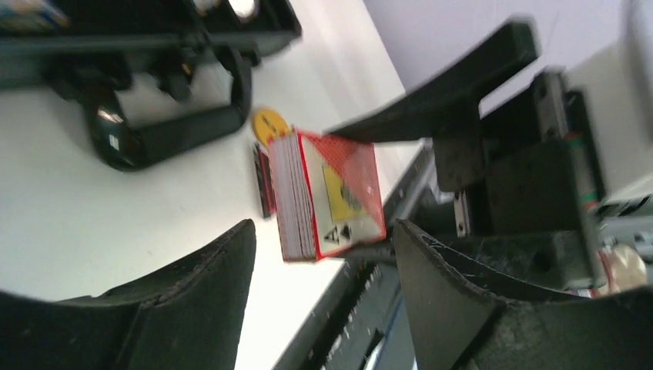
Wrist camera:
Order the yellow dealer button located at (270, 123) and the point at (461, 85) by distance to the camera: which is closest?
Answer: the point at (461, 85)
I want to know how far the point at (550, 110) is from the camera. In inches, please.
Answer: 5.5 in
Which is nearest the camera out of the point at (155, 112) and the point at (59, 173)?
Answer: the point at (59, 173)
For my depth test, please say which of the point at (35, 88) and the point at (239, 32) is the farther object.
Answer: the point at (239, 32)
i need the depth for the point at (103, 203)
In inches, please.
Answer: 7.5 in
